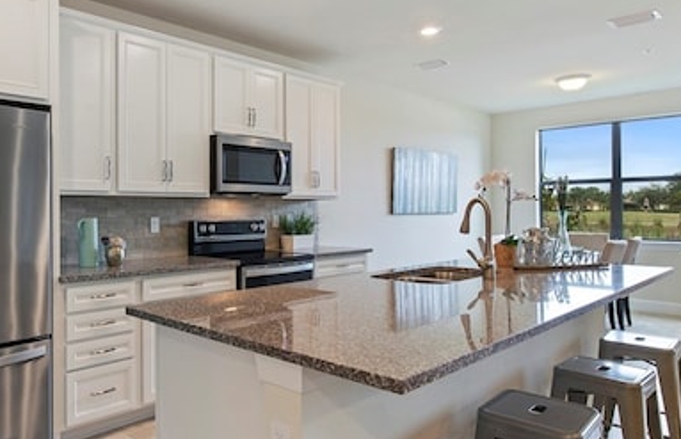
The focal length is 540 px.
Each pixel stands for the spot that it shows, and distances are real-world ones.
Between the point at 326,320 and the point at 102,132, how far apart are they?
2223mm

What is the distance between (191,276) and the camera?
329cm

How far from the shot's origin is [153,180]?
338 cm

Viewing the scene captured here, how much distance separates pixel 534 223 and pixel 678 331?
2.54 m

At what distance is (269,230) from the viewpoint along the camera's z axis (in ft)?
15.5

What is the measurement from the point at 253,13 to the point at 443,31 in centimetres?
151

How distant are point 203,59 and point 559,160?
18.7 feet

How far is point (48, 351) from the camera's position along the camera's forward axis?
248 cm

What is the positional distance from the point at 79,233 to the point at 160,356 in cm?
174

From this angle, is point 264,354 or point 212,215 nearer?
point 264,354

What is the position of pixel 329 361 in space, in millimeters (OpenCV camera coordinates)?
(-30, 311, 1169)

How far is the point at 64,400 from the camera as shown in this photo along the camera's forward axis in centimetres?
261

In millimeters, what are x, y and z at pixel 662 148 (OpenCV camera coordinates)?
(3753, -833, 7211)

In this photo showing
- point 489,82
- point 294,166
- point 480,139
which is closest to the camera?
point 294,166

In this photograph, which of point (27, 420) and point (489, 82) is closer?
point (27, 420)

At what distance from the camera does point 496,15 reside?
162 inches

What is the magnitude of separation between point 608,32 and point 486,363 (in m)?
3.54

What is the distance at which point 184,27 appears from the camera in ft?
13.1

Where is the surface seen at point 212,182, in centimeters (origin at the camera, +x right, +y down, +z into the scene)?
(-93, -27, 376)

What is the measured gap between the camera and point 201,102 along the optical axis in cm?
369

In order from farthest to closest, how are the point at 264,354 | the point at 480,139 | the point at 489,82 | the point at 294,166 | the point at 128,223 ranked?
the point at 480,139 > the point at 489,82 > the point at 294,166 > the point at 128,223 > the point at 264,354

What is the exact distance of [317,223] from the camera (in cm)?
522

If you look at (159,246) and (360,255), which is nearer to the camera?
(159,246)
